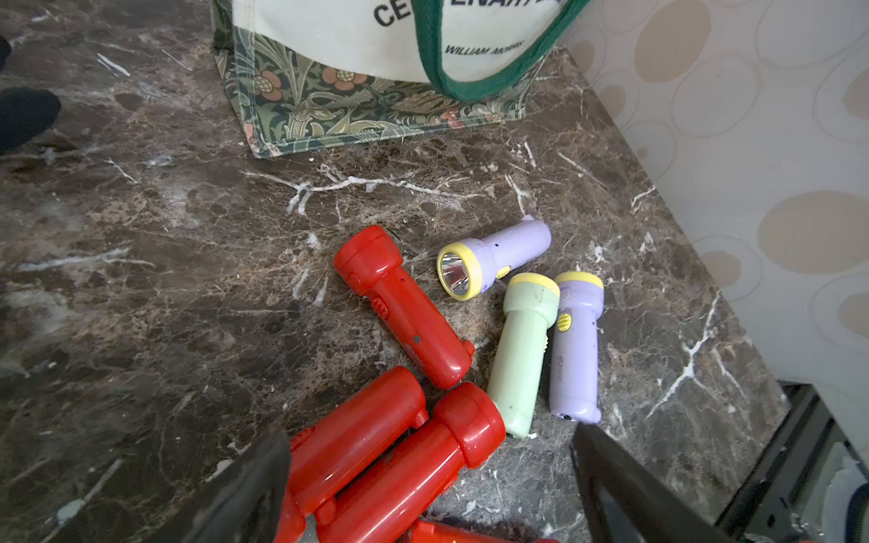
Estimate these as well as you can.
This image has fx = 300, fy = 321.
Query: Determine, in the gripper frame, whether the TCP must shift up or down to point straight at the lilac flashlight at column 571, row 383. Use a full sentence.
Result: In the tool frame, pointing straight at the lilac flashlight at column 571, row 383 requires the gripper to move down.
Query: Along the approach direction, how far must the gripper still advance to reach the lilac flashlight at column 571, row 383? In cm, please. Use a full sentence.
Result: Depth-wise, along the approach, the lilac flashlight at column 571, row 383 lies in front of the fingers by 12.0 cm.
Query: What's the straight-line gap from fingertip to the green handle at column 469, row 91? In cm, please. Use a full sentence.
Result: The green handle at column 469, row 91 lies roughly 22.0 cm from the fingertips.
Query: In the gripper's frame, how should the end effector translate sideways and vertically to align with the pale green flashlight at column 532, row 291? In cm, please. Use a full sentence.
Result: Aligning the claw with the pale green flashlight at column 532, row 291 in the gripper's own frame takes 8.6 cm to the right and 4.1 cm down.
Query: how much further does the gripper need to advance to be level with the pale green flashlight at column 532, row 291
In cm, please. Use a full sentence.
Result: The approach depth from the fingertips to the pale green flashlight at column 532, row 291 is about 15.8 cm.
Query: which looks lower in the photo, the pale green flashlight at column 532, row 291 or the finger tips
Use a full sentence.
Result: In the photo, the finger tips appear lower than the pale green flashlight at column 532, row 291.
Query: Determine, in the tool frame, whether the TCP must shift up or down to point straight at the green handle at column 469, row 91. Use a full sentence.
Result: To aim directly at the green handle at column 469, row 91, the end effector must shift, in its own frame, up.
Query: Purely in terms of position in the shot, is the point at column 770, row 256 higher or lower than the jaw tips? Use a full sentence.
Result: In the shot, the point at column 770, row 256 appears higher than the jaw tips.
